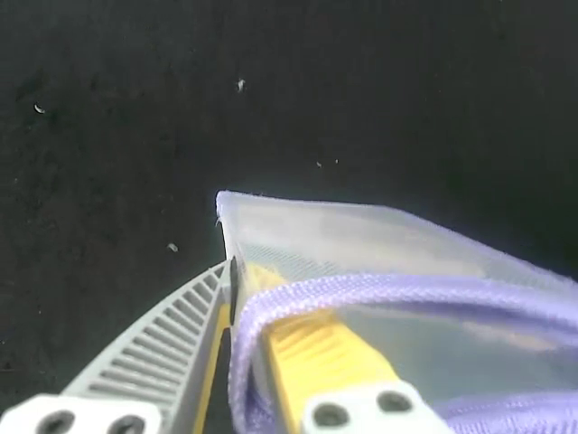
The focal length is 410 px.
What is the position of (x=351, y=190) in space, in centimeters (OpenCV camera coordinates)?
(5.3, -1.5, 29.8)

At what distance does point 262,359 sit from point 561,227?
1.016 feet

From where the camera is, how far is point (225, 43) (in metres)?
0.296

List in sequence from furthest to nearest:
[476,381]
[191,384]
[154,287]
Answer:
[154,287]
[476,381]
[191,384]

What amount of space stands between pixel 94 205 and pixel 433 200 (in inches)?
9.45

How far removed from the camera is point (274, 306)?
0.103 metres

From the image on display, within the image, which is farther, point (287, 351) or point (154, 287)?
point (154, 287)

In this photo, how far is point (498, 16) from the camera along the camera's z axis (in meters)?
0.322

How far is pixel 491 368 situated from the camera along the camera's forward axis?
0.149 m

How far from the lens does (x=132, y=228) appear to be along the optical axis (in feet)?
0.912

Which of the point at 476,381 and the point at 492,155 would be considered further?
the point at 492,155

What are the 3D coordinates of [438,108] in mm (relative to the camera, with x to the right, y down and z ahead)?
(121, -78, 311)

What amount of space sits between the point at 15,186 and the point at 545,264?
0.382 meters

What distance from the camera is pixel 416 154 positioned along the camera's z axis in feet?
1.005

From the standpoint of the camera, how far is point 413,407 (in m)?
0.073

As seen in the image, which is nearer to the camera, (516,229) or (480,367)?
(480,367)

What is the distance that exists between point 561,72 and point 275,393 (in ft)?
1.173

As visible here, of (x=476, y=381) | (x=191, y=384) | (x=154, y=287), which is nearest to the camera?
(x=191, y=384)

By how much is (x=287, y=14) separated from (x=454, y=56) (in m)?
0.131

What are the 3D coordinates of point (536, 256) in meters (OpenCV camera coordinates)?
(0.195, 0.034, 0.312)

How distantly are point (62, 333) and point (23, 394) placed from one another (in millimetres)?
44

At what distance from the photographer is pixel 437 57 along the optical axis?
0.314 metres

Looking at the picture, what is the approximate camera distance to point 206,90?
0.957ft
